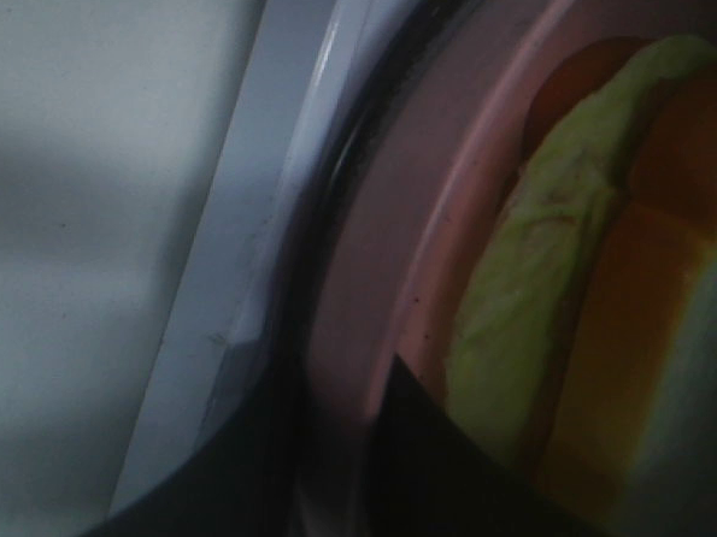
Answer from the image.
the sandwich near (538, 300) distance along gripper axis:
2.3 cm
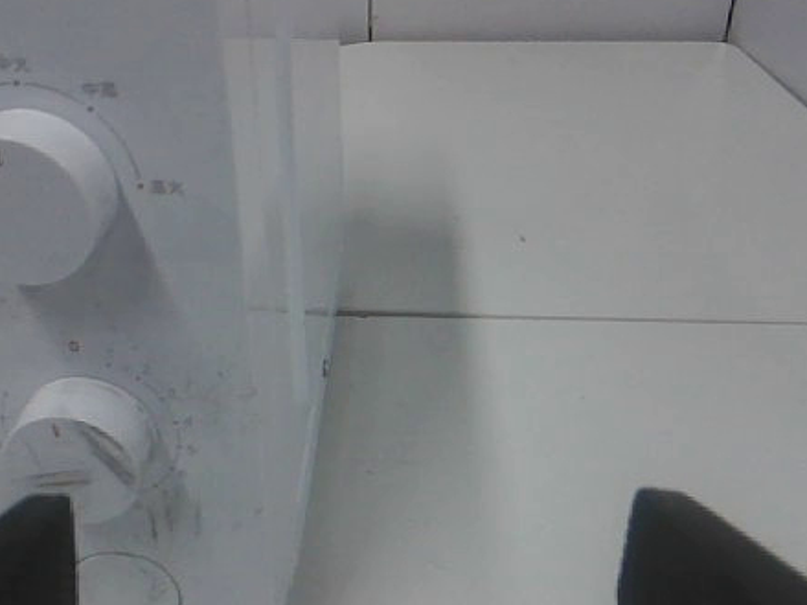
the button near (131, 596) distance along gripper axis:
13.7 cm
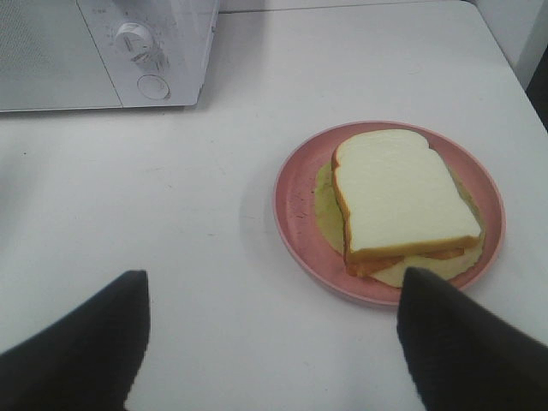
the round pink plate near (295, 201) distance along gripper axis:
28.4 cm
